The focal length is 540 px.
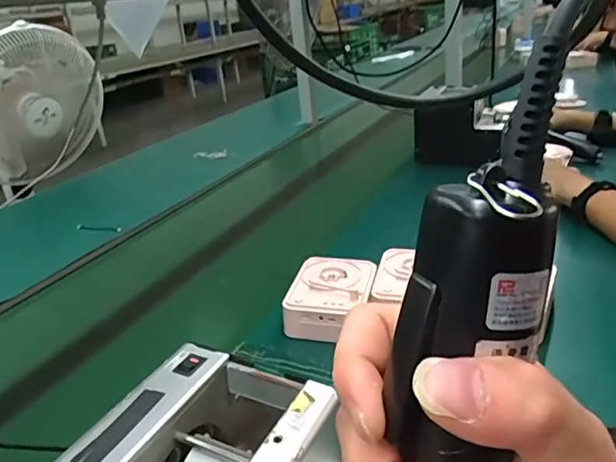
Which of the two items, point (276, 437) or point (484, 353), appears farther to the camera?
point (276, 437)

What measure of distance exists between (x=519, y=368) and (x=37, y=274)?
3.624ft

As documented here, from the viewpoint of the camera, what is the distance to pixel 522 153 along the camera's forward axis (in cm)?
15.4

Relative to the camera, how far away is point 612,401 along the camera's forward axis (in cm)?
59.1

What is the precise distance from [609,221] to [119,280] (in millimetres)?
782

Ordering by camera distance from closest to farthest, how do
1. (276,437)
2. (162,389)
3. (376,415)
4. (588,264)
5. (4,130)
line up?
1. (376,415)
2. (276,437)
3. (162,389)
4. (588,264)
5. (4,130)

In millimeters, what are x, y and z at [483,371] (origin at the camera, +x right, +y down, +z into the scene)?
(46, 37, 142)

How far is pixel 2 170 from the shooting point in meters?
1.36

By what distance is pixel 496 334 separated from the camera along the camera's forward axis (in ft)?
0.49

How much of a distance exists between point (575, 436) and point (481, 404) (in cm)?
2.8

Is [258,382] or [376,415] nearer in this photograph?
[376,415]

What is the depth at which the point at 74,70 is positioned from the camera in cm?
129.7

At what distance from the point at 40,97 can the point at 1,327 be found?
694mm

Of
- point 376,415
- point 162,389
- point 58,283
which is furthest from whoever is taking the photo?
point 58,283

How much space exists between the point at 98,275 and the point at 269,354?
0.43 meters

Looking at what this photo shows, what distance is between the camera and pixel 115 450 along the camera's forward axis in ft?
1.00

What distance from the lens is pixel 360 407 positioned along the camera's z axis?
0.17 m

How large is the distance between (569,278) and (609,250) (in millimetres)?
108

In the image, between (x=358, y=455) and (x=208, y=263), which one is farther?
(x=208, y=263)

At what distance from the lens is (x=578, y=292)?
690mm

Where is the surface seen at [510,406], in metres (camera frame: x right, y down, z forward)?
(0.051, 0.044, 0.137)

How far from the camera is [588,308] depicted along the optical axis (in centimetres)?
66.4

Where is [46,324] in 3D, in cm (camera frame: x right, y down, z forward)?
(-40.6, 14.5, 84.0)
